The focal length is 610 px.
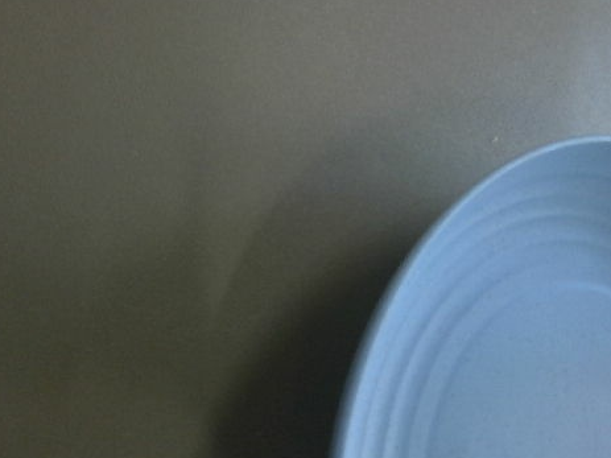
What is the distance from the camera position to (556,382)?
22.5 cm

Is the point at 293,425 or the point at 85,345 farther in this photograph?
the point at 293,425

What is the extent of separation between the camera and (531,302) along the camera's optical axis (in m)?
0.22

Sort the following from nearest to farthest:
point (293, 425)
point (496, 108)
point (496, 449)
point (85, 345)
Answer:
point (85, 345), point (293, 425), point (496, 449), point (496, 108)

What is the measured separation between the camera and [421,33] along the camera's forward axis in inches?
8.65

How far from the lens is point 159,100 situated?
0.18m

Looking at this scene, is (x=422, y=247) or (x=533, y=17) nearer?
(x=422, y=247)

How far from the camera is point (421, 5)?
221 mm

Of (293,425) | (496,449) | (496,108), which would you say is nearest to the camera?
(293,425)

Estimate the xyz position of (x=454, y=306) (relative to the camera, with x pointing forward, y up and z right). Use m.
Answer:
(0.204, -0.025, 0.049)

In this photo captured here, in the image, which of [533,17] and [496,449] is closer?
[496,449]

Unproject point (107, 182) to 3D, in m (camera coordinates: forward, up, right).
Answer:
(0.169, 0.013, -0.056)

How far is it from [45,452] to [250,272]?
73 millimetres

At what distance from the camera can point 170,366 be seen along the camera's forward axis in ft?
0.57

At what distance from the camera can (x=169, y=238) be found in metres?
0.18

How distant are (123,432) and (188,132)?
8.6 centimetres

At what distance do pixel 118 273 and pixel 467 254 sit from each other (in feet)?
0.36

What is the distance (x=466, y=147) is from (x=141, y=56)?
0.12 m

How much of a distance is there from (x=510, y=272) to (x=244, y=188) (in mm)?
97

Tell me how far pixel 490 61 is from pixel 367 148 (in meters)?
0.07

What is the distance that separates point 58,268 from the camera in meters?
0.16

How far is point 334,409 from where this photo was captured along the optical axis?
0.640ft

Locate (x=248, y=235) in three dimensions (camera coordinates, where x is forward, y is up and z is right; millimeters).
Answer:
(187, -2, -17)
